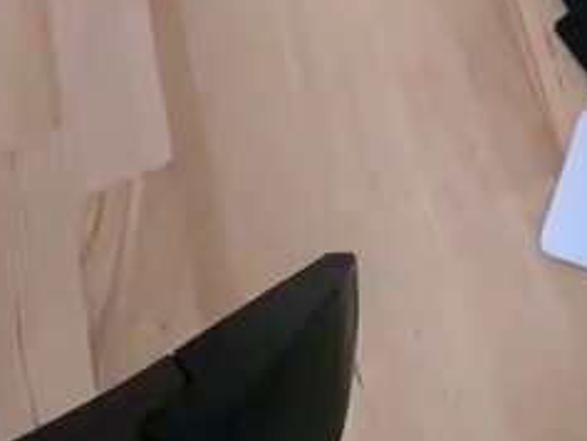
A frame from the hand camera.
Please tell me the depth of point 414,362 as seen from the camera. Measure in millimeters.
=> Approximately 268 millimeters.
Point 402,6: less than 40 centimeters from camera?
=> Yes.
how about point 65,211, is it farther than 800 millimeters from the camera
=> No.
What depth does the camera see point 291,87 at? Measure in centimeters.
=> 31.3 centimeters, roughly.
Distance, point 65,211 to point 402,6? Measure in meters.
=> My estimate is 0.157 meters.
